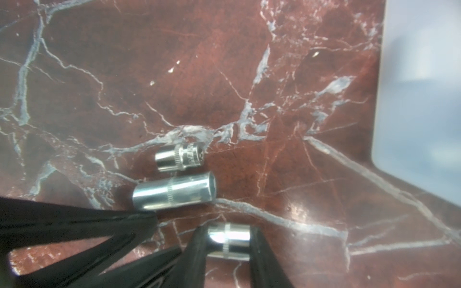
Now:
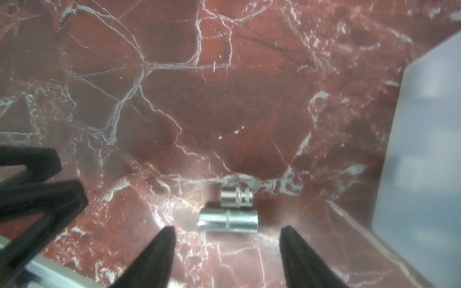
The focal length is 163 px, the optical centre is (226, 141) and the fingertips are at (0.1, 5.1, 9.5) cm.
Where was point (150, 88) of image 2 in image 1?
[55, 39]
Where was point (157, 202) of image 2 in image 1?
[92, 184]
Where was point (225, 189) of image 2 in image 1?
[161, 149]
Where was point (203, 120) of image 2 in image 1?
[127, 64]
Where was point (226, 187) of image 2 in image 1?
[165, 146]
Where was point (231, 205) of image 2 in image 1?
[171, 169]
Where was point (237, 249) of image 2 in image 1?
[198, 223]
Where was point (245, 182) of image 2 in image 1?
[194, 136]
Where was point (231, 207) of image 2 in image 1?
[176, 172]
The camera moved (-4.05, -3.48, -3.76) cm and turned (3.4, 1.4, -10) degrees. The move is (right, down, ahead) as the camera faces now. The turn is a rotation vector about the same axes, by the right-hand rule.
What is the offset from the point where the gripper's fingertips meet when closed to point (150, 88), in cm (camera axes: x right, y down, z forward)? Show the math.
In image 1: (55, 39)
Lens distortion: small
With the camera's turn undone = (55, 39) rotated by (-3.4, -1.4, 10) degrees = (73, 22)
Disparity in x = 73 - 150 = -77 px
Pixels from centre = 73 - 226 = -153 px
Depth = (focal length * move right - pixels from centre * move ahead) / disparity = (163 * (-4.05) - (-153) * (-3.76)) / (-77) = (-660.15 - 575.28) / (-77) = -1235.43 / (-77) = 16.0 cm
Right of the camera: about -7.5 cm
Down from the camera: about -5.0 cm
From the fingertips = (right, down, depth) - fingertips = (-7.5, -5.0, 16.0) - (0.1, 5.1, 9.5) = (-7.6, -10.1, 6.5) cm
Between the fingers? no
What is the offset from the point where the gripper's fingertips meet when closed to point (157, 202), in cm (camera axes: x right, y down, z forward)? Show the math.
In image 1: (92, 184)
Lens distortion: small
With the camera's turn undone = (92, 184) rotated by (-3.4, -1.4, 10) degrees = (77, 170)
Disparity in x = 77 - 157 = -80 px
Pixels from centre = 77 - 226 = -149 px
Depth = (focal length * move right - pixels from centre * move ahead) / disparity = (163 * (-4.05) - (-149) * (-3.76)) / (-80) = (-660.15 - 560.24) / (-80) = -1220.39 / (-80) = 15.3 cm
Right of the camera: about -6.4 cm
Down from the camera: about 5.3 cm
From the fingertips = (right, down, depth) - fingertips = (-6.4, 5.3, 15.3) - (0.1, 5.1, 9.5) = (-6.5, 0.2, 5.8) cm
Between the fingers? no
